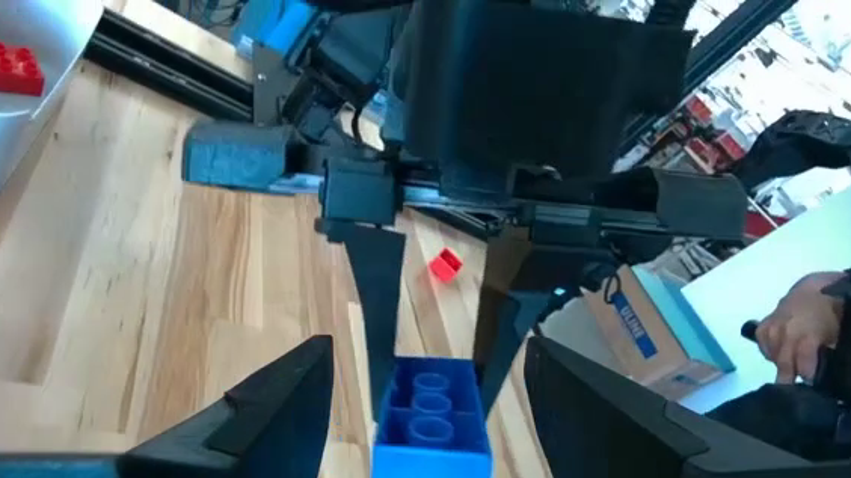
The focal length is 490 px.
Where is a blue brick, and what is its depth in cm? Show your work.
Position in the image: (429, 472)
Edge pixels: (376, 436), (487, 440)
Size in pixels = √((487 - 376)² + (440 - 436)²) = 111 px
True size ≈ 3.2 cm
Depth = focal length · true size / size in pixels = 490 · 3.2 / 111 = 14.1 cm
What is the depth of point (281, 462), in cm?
6.7
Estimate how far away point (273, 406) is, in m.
0.071
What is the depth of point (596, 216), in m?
0.192
